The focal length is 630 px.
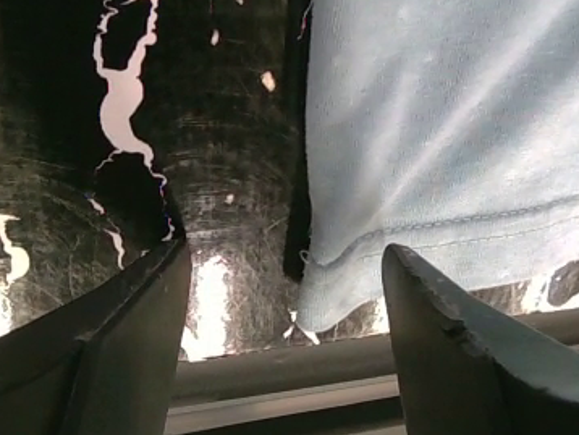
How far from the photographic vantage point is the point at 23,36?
11.4 centimetres

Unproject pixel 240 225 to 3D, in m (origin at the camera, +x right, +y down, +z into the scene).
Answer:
(-0.012, 0.002, 0.152)

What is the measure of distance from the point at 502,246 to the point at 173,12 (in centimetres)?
11.1

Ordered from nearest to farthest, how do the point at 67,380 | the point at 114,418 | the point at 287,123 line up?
the point at 67,380
the point at 114,418
the point at 287,123

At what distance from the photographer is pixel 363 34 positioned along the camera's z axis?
132 mm

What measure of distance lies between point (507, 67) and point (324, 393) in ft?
0.367

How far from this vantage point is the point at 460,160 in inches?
6.27

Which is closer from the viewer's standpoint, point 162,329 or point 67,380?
point 67,380

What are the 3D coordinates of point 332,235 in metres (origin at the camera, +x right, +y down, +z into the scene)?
(0.011, 0.004, 0.162)

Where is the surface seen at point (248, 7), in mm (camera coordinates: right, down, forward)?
(-8, -42, 122)

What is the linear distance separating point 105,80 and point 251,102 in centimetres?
3.0

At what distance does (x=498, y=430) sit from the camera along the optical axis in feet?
0.247

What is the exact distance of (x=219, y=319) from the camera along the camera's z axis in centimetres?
16.8

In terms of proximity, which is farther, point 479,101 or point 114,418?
point 479,101

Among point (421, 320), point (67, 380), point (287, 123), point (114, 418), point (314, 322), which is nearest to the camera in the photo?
point (67, 380)

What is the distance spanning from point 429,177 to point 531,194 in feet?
0.107

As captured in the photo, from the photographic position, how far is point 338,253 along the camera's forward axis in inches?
6.53

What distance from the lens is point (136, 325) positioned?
10.7 cm

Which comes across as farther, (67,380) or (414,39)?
(414,39)

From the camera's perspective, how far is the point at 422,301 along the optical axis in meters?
0.115

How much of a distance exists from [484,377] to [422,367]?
3.6 cm

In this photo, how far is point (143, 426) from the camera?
0.116 metres

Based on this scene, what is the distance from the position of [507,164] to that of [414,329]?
0.210 ft
